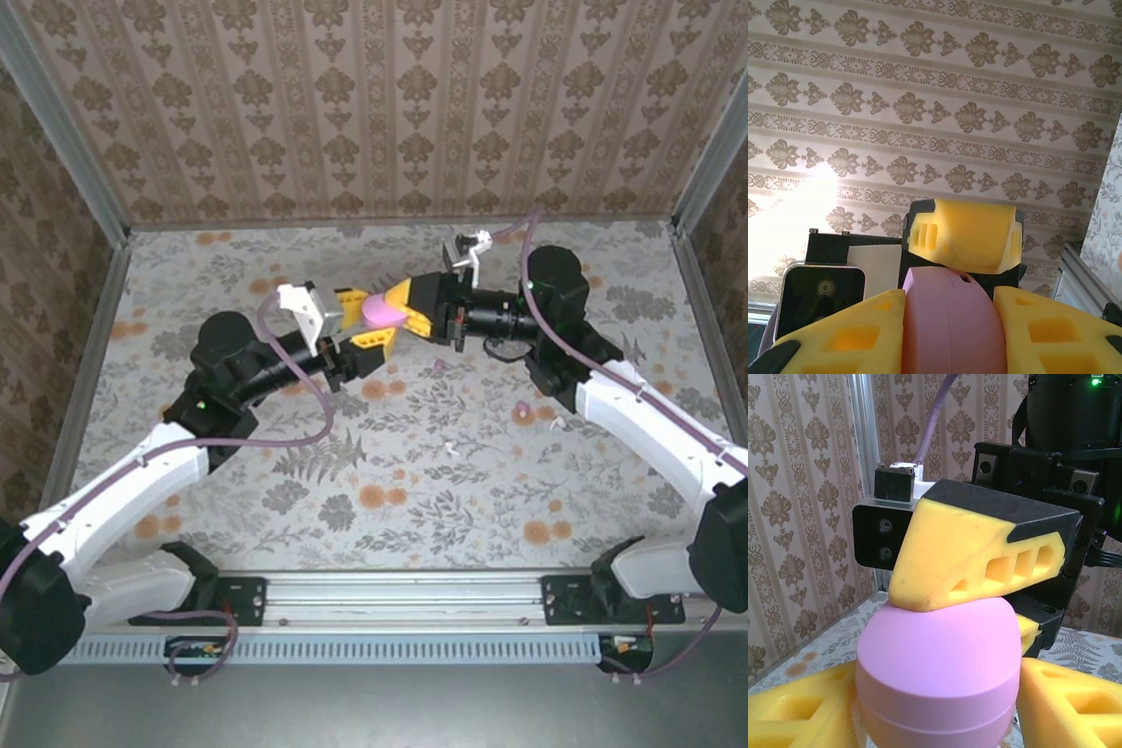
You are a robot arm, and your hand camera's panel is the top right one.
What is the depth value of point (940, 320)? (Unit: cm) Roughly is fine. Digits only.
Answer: 7
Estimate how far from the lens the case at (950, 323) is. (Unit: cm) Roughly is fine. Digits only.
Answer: 7
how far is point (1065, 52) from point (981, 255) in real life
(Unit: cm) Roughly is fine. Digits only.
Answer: 66
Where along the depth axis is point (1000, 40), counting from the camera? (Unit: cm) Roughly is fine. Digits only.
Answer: 63
